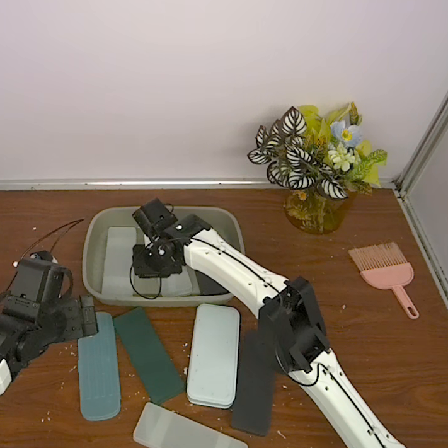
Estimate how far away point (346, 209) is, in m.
1.088
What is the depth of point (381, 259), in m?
1.065
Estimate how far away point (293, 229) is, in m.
1.140
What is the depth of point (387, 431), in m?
0.677
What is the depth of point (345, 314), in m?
0.991
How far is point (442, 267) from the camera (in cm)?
111.8
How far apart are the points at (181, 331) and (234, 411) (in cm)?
19.2
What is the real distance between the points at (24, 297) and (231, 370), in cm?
45.8
